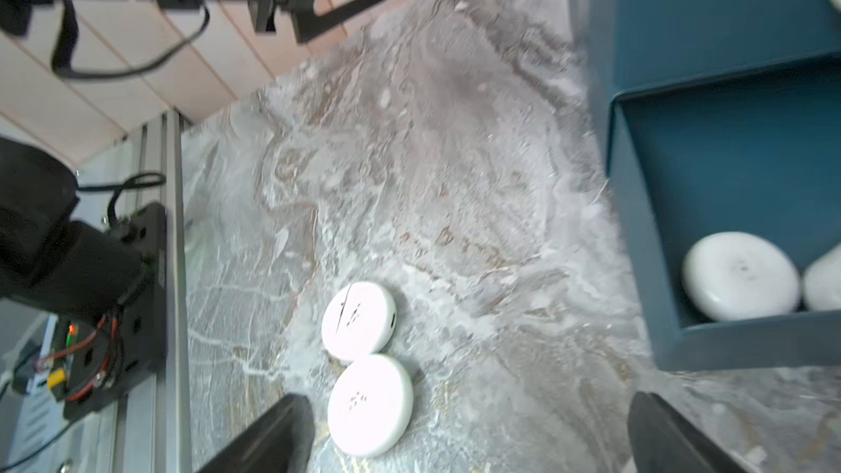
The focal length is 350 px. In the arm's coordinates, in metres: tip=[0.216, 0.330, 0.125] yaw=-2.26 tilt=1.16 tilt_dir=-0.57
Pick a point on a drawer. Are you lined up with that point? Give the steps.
Drawer: at (794, 155)
Spot straight below the gripper: (530, 462)
Error right in the image ≈ 0.186 m
Error up in the image ≈ 0.151 m
Image right, in the arm's axes = (cos(yaw), sin(yaw)) = (cos(-2.26), sin(-2.26)) = (-0.636, -0.772)
Image up, in the arm's axes = (-sin(yaw), cos(yaw)) = (0.772, -0.636)
Move = error right · image right + error up · image up = 0.186 · (-0.636, -0.772) + 0.151 · (0.772, -0.636) = (-0.002, -0.240) m
Goal = tip + move = (0.216, 0.330) + (-0.002, -0.240) = (0.214, 0.090) m
Distance to move = √((-0.002)² + (-0.240)²) = 0.240 m
Lined up (within 0.02 m)? 0.240 ≥ 0.02, so no
